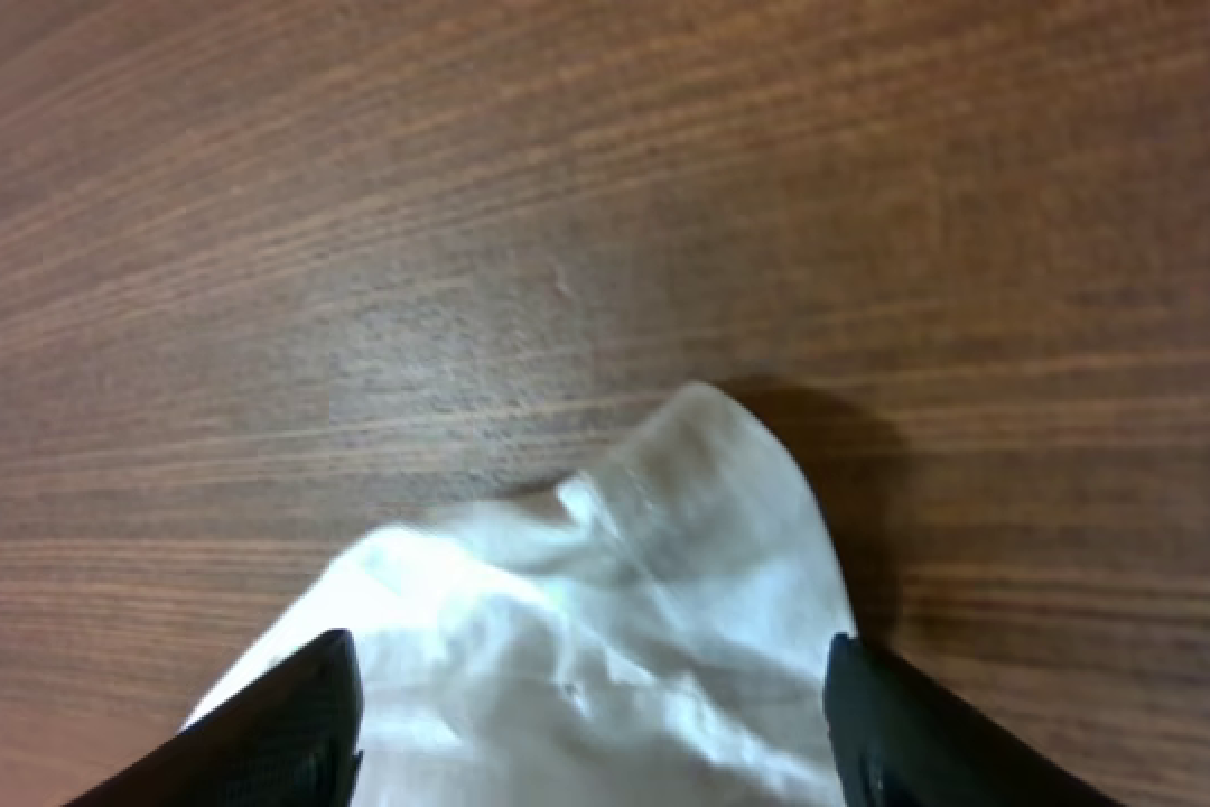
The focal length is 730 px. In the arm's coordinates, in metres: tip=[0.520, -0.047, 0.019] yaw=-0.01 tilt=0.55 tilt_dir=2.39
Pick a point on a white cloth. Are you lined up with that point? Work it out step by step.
White cloth: at (594, 619)
Spot straight below the gripper: (662, 617)
Offset right in the image ~ -0.012 m
Offset up in the image ~ -0.002 m
Image right, in the arm's axes = (cos(yaw), sin(yaw)) = (cos(-0.01), sin(-0.01)) = (1.000, -0.010)
Image up, in the arm's axes = (-sin(yaw), cos(yaw)) = (0.010, 1.000)
Move = offset right * image right + offset up * image up = -0.012 * (1.000, -0.010) + (-0.002) * (0.010, 1.000) = (-0.012, -0.002) m
New position = tip + move = (0.520, -0.047) + (-0.012, -0.002) = (0.508, -0.049) m
Distance to move = sqrt((-0.012)**2 + (-0.002)**2) = 0.012 m
Lined up (within 0.02 m)? 0.012 < 0.02, so yes
